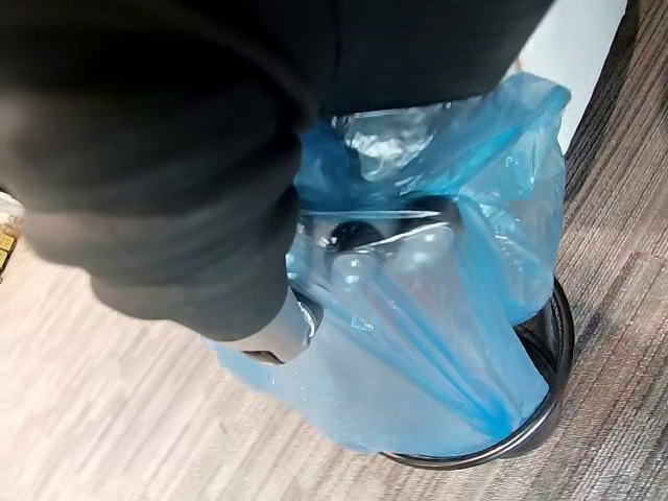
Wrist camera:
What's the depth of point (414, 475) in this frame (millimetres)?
478
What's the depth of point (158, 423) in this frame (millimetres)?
821
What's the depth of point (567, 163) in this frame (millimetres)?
500
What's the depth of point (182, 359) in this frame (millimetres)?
864
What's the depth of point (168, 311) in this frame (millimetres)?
76
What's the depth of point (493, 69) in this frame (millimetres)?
71
